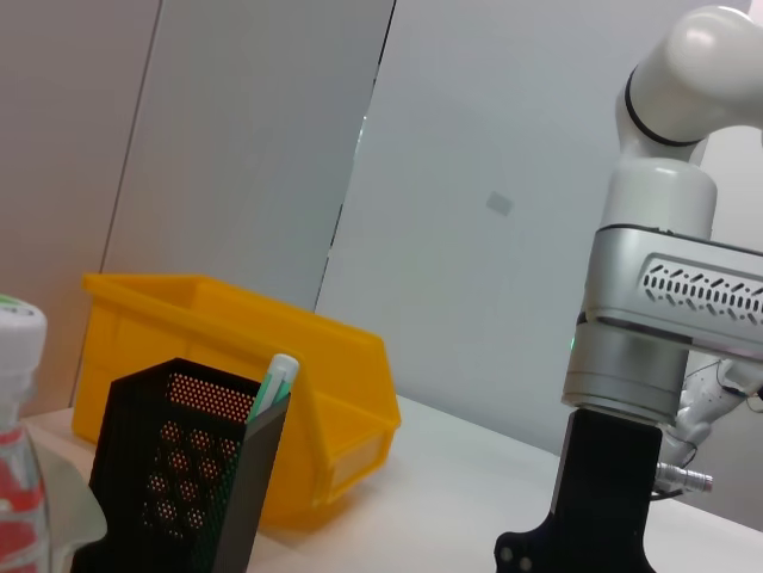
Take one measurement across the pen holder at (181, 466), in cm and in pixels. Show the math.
Physical size ≈ 9.1 cm
Edge pixels: (95, 458), (263, 495)
Apparent size = √((263 - 95)² + (495 - 458)²) = 172 px
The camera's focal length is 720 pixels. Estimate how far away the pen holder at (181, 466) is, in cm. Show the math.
Distance = focal length × physical size / apparent size = 720 × 9.1 / 172 = 38.1 cm
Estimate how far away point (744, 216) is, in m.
2.297
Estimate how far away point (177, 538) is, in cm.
35.1
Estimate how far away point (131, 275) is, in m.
0.563
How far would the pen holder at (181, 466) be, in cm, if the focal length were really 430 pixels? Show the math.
Distance = focal length × physical size / apparent size = 430 × 9.1 / 172 = 22.8 cm
